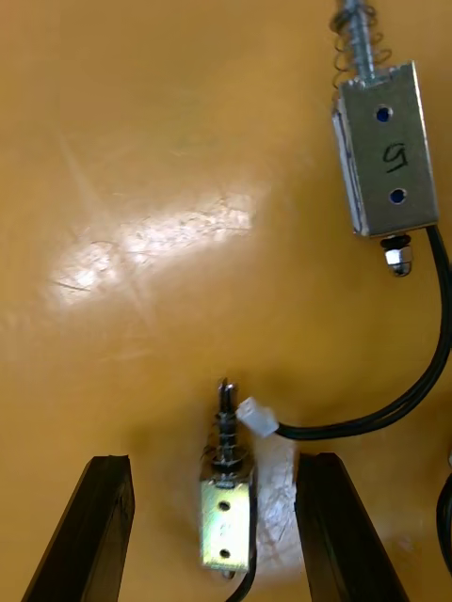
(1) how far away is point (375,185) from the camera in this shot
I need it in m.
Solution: 0.070 metres
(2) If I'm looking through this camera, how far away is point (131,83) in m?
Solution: 0.090 metres
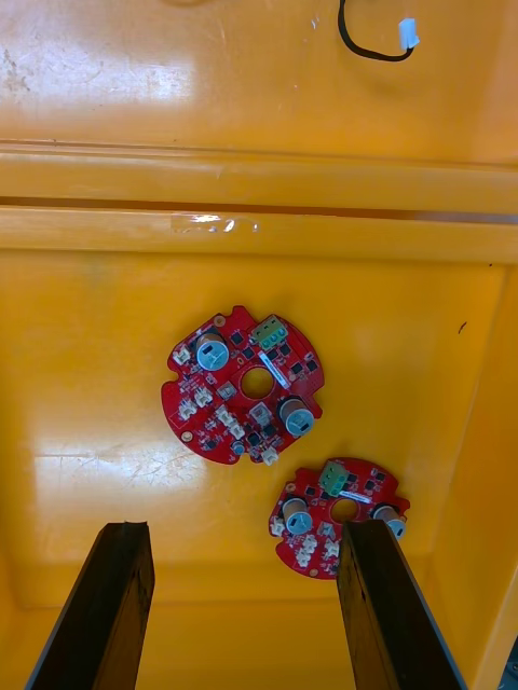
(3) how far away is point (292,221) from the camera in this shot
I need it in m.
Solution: 0.153 metres
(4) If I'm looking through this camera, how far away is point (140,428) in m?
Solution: 0.254 metres
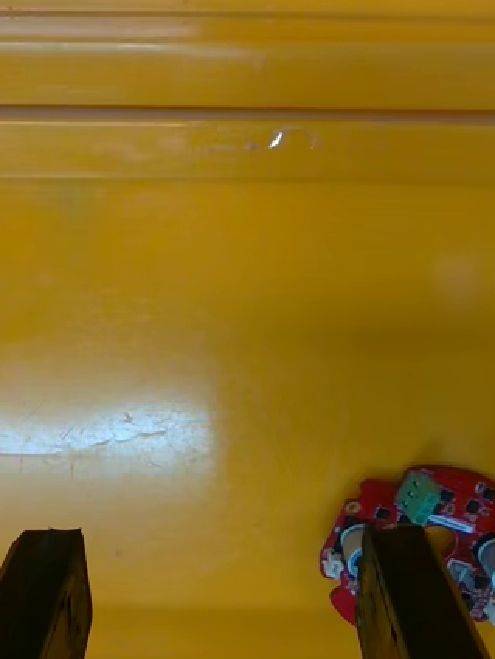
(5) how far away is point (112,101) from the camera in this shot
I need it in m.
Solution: 0.135 metres
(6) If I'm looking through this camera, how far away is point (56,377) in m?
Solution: 0.246 metres
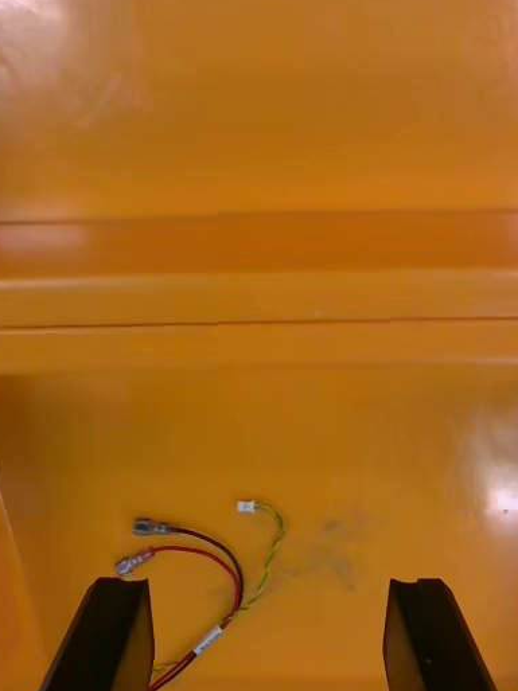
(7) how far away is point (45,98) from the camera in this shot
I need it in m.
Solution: 0.190 metres
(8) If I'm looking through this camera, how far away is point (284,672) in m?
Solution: 0.305 metres
